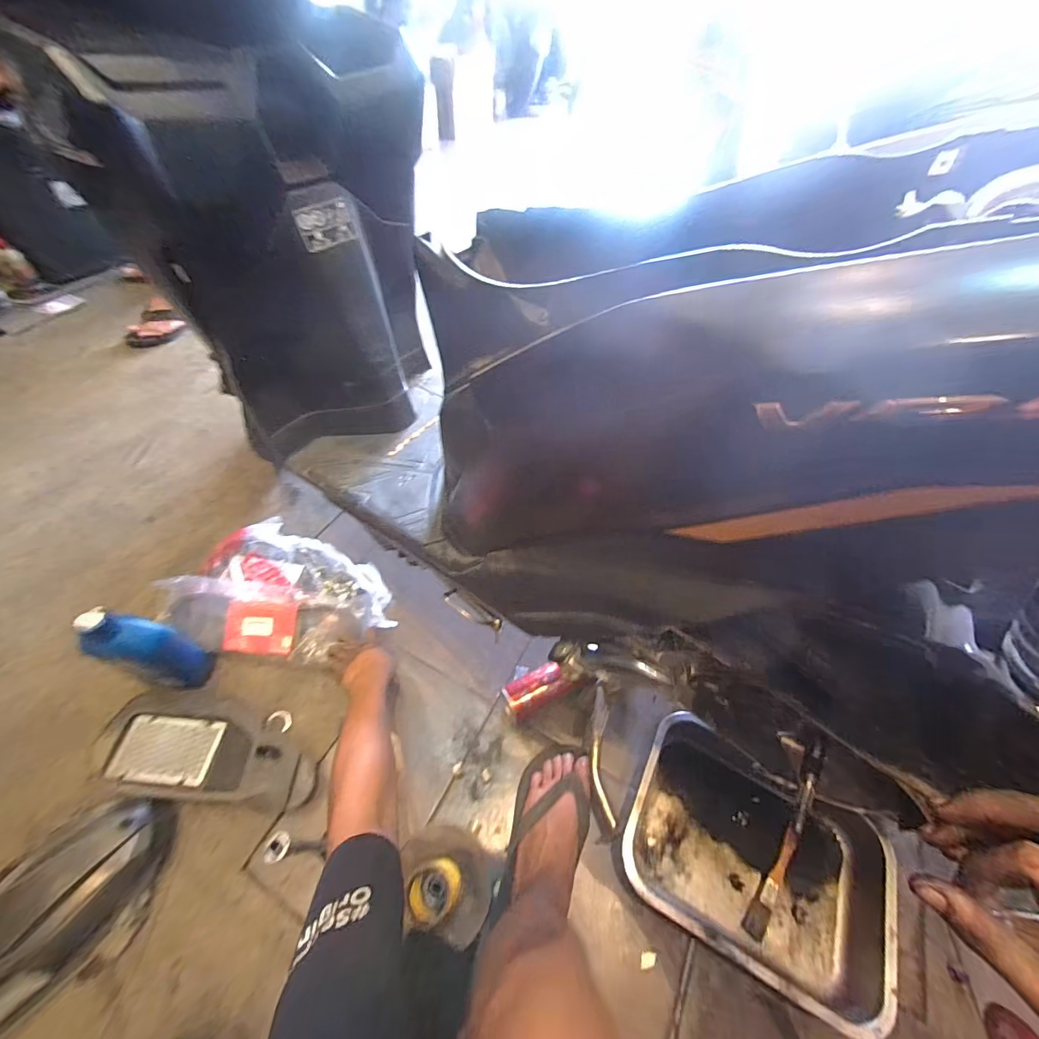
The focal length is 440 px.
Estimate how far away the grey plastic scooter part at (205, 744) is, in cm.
70.8
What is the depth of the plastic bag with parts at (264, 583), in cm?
86.5
